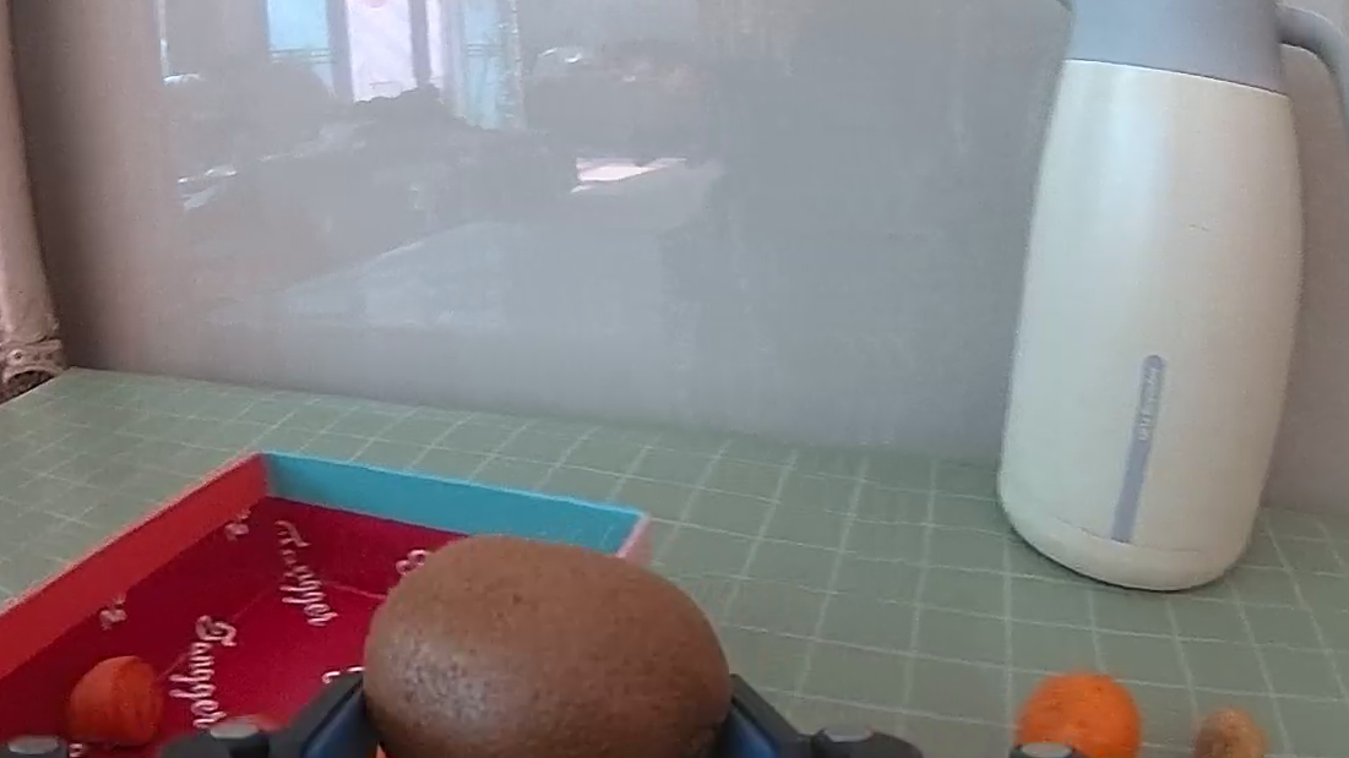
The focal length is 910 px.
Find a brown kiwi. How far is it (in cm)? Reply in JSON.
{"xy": [551, 692], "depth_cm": 10.5}
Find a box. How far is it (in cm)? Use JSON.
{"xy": [253, 587], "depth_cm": 35.2}
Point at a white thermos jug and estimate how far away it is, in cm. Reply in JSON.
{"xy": [1158, 321], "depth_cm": 27.5}
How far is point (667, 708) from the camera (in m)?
0.11
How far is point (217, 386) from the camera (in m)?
0.60
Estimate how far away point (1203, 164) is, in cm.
25.0
